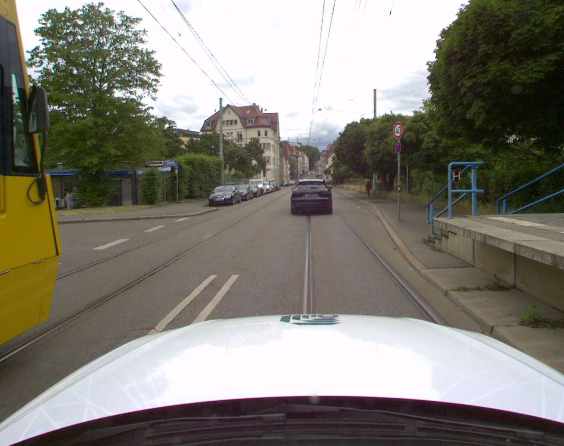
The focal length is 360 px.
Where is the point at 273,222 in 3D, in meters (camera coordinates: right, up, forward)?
(-0.29, 0.06, 14.13)

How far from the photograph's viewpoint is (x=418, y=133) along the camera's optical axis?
1639 cm

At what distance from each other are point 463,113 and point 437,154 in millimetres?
7394

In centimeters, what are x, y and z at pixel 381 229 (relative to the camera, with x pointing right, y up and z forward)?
(335, -17, 1174)

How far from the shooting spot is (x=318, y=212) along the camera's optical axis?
17906 millimetres

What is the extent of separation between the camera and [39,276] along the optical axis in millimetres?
3309

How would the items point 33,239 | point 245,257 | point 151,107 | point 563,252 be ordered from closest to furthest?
point 563,252, point 33,239, point 245,257, point 151,107

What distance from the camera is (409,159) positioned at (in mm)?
17354

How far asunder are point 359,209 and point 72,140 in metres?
13.4

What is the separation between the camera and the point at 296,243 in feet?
30.9

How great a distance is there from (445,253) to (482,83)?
428cm

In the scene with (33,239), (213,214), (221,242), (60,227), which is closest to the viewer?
(33,239)

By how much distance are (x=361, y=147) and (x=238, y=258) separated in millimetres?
24227

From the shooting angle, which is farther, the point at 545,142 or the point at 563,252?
the point at 545,142

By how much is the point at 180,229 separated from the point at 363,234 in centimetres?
629

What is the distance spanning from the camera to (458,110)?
365 inches

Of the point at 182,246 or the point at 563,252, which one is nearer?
the point at 563,252

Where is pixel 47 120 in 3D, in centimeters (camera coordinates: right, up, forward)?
(-196, 86, 307)

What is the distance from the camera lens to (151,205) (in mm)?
22454

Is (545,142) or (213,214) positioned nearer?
(545,142)

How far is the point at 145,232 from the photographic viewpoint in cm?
1196

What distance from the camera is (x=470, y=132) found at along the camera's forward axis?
9874 mm

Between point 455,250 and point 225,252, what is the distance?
482cm
